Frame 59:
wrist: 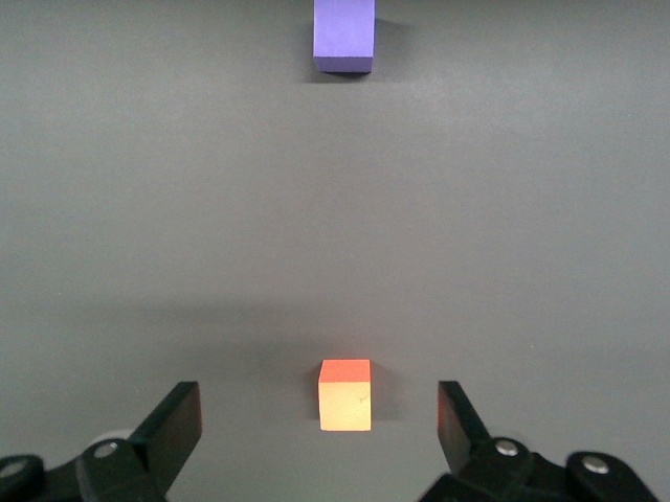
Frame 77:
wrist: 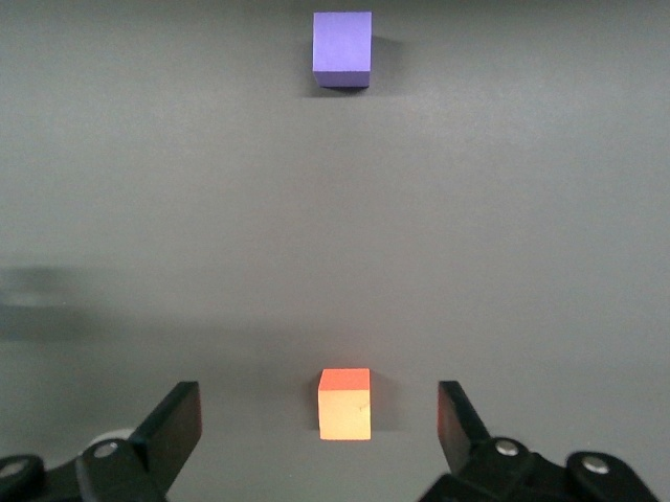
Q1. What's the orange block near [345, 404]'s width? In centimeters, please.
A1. My estimate is 6.2cm.

